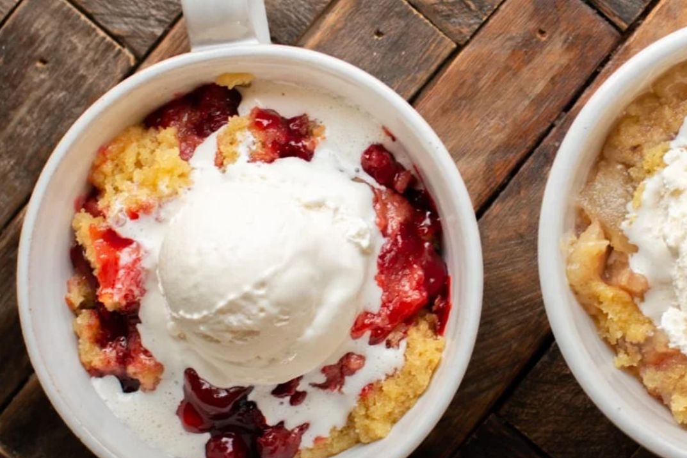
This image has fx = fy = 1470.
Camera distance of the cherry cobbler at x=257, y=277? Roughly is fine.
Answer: 35 cm
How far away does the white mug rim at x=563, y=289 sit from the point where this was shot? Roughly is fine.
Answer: 36 cm
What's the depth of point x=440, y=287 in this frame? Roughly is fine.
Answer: 38 cm
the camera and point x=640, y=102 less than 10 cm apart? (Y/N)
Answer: N
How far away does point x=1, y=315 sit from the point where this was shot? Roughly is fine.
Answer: 41 cm
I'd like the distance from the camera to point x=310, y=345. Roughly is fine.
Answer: 36 cm
